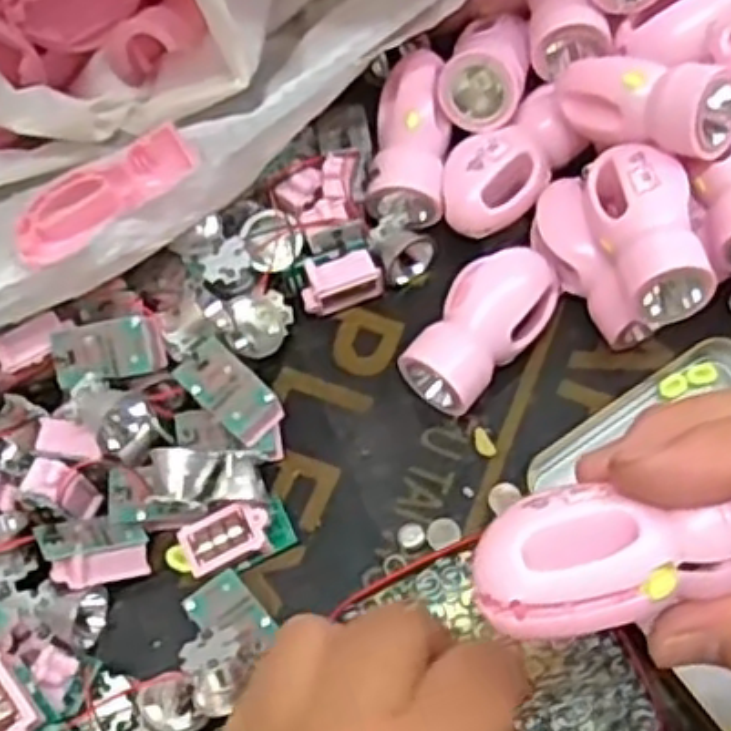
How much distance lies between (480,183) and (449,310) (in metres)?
0.05

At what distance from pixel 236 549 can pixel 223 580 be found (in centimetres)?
1.1

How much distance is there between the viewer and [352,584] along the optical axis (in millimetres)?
356

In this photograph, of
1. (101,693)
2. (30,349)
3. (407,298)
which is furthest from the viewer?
(407,298)

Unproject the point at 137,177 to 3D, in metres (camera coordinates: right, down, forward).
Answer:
(-0.078, -0.064, 0.375)

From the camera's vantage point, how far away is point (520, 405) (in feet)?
1.25

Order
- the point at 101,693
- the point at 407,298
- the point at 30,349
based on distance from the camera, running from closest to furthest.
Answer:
the point at 101,693, the point at 30,349, the point at 407,298

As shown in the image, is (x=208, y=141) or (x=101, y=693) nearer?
(x=101, y=693)

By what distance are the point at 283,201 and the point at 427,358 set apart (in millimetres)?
85

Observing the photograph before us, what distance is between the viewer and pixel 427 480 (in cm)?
37.1

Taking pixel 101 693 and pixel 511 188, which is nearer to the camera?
pixel 101 693

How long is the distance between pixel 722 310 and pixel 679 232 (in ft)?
0.19

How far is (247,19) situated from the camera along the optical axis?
379 millimetres

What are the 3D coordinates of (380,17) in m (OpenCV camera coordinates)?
(0.006, -0.123, 0.385)

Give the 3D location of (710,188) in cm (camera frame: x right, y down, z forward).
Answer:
(12.2, -6.2, 36.7)

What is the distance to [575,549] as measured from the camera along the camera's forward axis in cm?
22.3

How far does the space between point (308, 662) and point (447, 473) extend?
11.9cm

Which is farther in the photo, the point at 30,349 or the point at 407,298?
the point at 407,298

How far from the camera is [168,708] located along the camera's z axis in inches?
13.17

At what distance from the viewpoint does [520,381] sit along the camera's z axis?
38.4 cm

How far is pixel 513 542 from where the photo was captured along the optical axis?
8.84 inches

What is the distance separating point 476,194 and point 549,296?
1.86 inches

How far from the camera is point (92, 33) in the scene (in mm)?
412
